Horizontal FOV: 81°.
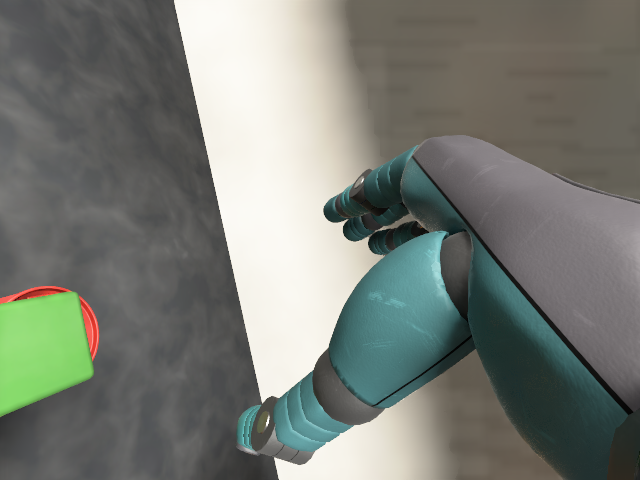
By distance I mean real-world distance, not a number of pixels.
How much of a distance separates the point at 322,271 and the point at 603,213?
1.848ft

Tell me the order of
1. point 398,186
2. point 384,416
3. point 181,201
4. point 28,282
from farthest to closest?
point 384,416
point 181,201
point 28,282
point 398,186

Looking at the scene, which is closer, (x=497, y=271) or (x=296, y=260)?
(x=497, y=271)

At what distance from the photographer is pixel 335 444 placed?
62.6 cm

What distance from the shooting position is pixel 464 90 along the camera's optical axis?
0.531m

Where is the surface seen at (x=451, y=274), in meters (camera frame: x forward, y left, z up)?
(0.079, -0.028, -0.007)

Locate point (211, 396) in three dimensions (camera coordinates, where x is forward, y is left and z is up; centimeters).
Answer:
(48.3, 14.0, -20.2)

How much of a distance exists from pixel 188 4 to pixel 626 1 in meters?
0.676

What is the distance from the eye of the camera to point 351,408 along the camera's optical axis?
0.097 meters

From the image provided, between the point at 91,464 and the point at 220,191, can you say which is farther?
the point at 220,191

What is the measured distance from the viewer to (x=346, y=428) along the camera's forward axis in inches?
4.23

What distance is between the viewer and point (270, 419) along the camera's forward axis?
0.387 feet

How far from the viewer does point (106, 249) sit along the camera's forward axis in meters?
0.390

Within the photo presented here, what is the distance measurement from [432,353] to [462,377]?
532 millimetres

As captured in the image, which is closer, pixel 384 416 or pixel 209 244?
pixel 209 244

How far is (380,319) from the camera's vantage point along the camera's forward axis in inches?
3.35

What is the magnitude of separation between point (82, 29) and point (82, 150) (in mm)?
152

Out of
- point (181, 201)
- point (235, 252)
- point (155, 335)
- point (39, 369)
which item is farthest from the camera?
point (235, 252)

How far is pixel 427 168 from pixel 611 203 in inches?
1.99

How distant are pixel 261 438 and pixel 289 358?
0.552 metres

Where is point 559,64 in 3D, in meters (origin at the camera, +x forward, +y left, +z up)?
(0.489, -0.313, 0.229)

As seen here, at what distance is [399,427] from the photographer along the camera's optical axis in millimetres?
586

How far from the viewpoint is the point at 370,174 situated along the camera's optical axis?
0.160 m
